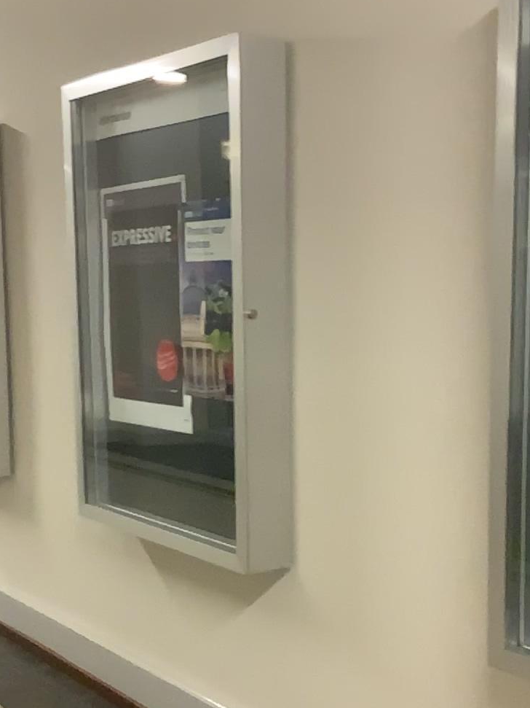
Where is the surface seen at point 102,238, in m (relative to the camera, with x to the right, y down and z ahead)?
(-0.57, -0.40, 4.10)

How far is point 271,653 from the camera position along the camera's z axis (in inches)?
135

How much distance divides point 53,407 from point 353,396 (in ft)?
6.01

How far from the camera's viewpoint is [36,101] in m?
4.53

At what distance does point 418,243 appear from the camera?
2850 mm

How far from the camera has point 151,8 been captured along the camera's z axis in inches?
152

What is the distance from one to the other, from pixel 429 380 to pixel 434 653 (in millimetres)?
678

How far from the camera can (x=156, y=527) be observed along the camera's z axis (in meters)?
3.81

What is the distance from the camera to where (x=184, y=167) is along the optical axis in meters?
3.59

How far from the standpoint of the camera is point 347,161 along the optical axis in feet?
10.1

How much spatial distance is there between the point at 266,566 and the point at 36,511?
1.62m

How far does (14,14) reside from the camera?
186 inches

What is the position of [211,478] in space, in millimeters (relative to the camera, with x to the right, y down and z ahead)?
(-167, 390, 3628)

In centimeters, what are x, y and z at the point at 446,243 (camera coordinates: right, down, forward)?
(43, -26, 277)

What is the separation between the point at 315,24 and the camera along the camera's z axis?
124 inches
